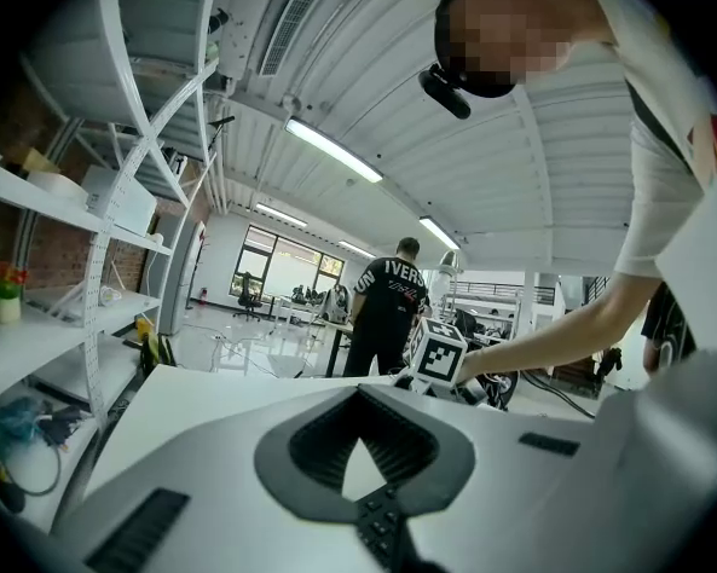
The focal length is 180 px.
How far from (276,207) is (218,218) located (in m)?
1.588

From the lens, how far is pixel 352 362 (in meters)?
1.454

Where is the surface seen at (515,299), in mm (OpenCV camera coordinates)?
(3289, 233, 3129)

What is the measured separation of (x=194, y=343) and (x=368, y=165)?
301.6cm

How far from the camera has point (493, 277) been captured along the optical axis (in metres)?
4.264

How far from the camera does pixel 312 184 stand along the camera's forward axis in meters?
3.024

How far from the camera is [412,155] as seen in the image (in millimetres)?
1980

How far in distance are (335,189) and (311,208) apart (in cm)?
96.2

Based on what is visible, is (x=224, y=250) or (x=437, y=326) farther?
(x=224, y=250)

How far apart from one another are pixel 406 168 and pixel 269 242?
3.732m

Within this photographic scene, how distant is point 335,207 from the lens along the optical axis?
3.703m

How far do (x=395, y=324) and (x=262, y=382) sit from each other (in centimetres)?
121.1

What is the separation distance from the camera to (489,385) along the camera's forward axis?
0.947 metres

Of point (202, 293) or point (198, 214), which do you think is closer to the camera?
point (198, 214)

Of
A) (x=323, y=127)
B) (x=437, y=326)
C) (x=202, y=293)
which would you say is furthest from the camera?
(x=202, y=293)

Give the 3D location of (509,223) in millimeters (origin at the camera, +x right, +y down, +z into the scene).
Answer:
(2611, -1128, 2563)

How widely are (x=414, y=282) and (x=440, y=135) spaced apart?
168.0cm

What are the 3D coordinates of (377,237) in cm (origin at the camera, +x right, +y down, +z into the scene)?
(51.3, -130.8, 476.5)

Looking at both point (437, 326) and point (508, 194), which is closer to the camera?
point (437, 326)

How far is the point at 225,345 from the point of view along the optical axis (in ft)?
6.912

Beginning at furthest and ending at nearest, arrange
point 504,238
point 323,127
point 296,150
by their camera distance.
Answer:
point 504,238, point 296,150, point 323,127

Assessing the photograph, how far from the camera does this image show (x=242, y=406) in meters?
0.243

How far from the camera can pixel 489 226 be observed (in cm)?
289.7
